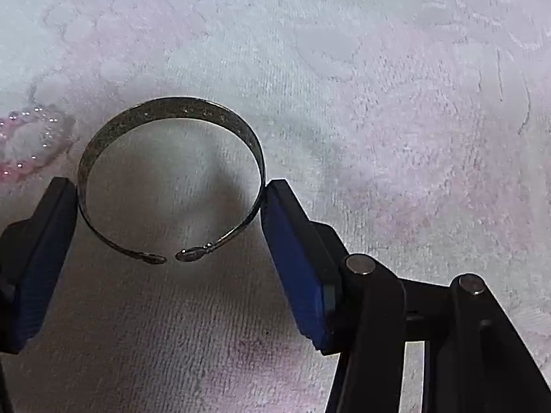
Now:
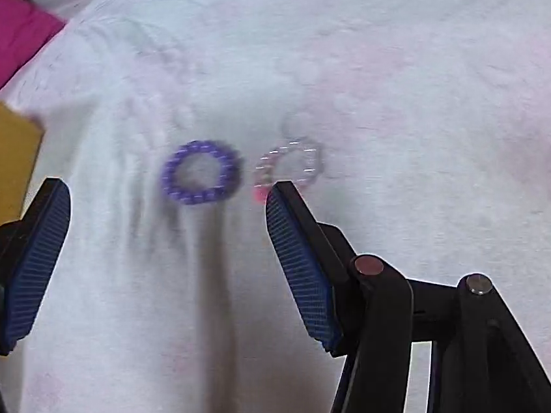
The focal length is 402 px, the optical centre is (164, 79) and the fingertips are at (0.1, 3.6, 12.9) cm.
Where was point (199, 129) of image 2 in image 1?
out of view
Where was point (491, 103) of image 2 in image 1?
[317, 96]
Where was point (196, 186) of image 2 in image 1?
out of view
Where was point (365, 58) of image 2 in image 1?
[153, 20]
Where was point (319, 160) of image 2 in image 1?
[64, 136]
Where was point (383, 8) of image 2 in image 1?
out of view
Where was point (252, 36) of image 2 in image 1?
out of view
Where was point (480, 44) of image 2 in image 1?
[311, 25]
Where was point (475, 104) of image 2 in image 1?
[293, 94]
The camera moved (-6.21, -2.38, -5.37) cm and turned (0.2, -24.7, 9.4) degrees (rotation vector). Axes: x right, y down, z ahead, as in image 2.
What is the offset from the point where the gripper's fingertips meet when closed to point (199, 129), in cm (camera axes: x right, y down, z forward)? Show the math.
Match in image 1: out of view, so can't triangulate
Depth ≈ 31.5 cm
Right of the camera = (x - centre x) * depth / focal length = (199 - 164) * 31.5 / 402 = 2.7 cm
Down from the camera = (y - centre y) * depth / focal length = (129 - 79) * 31.5 / 402 = 3.9 cm
Offset = (right, down, depth) - fingertips = (2.7, 3.9, 31.5) - (0.1, 3.6, 12.9) = (2.6, 0.3, 18.6) cm
If I closed now, would that point be between the fingertips? no
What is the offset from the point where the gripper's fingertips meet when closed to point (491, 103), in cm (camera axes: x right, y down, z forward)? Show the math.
Match in image 1: (317, 96)
Lens distortion: too large to triangulate
Depth ≈ 18.8 cm
Right of the camera ≈ 20.4 cm
Down from the camera ≈ 1.5 cm
Offset = (right, down, depth) - fingertips = (20.4, 1.5, 18.8) - (0.1, 3.6, 12.9) = (20.3, -2.1, 5.9) cm
If I closed now, would that point be between the fingertips? no
